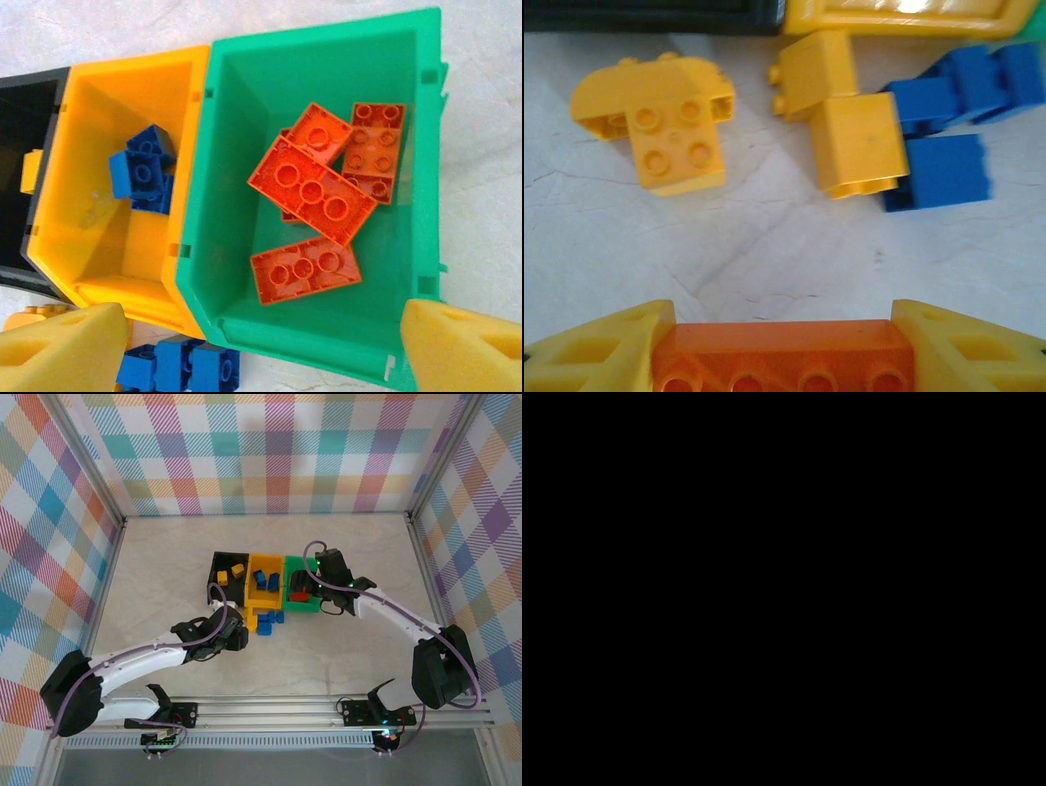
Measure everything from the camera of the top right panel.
Question: which is nearer, the spot at <960, 102> or the orange brick at pixel <783, 358>
a. the spot at <960, 102> b. the orange brick at pixel <783, 358>
Answer: b.

Question: depth of the spot at <920, 130>
a. 10.0 centimetres b. 15.2 centimetres
Answer: b.

Question: Determine whether the spot at <1024, 132> is located at a distance greater than 40 centimetres from the camera.
a. Yes b. No
Answer: b.

Question: What's the length of the vector from the orange brick at pixel <783, 358> to the spot at <880, 108>?
a. 11.5 centimetres b. 7.3 centimetres c. 18.0 centimetres
Answer: a.

Question: Tell me the distance from the viewpoint to the spot at <880, 108>.
a. 29.6 centimetres b. 14.2 centimetres
Answer: b.

Question: Please tell me whether the spot at <911, 64> or the spot at <614, 266> is farther from the camera.
a. the spot at <614, 266> b. the spot at <911, 64>
Answer: b.

Question: Between the spot at <1024, 132> and the spot at <911, 64>, how far is it?
a. 4.2 centimetres b. 16.1 centimetres c. 8.2 centimetres
Answer: c.

